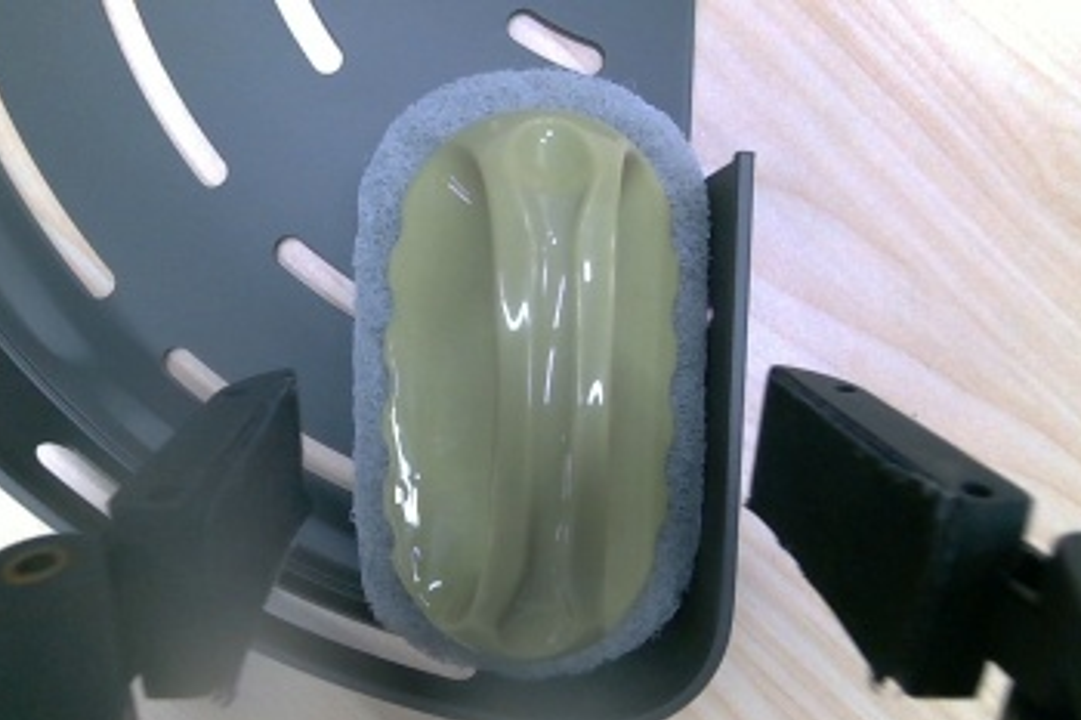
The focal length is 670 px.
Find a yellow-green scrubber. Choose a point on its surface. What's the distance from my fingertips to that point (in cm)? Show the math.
Where the fingertips would meet: pixel (521, 409), depth ≈ 11.2 cm
Yellow-green scrubber: pixel (529, 242), depth ≈ 12.2 cm
Forward = object depth - fingertip depth = 12.2 - 11.2 = 1.0 cm
Right of the fingertips ≈ 0.2 cm
Down from the fingertips ≈ -3.0 cm
Distance = √(forward² + right² + down²) = √(1.0² + 0.2² + (-3.0)²) = 3.2 cm
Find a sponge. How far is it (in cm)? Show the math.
Pixel: (495, 100)
Edge pixels: (356, 370), (702, 377)
Apparent size = √((702 - 356)² + (377 - 370)²) = 346 px
True size ≈ 7.7 cm
Depth = focal length · true size / apparent size = 670 · 7.7 / 346 = 14.9 cm
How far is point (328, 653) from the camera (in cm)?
14.7
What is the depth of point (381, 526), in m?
0.149
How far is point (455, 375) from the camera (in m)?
0.134
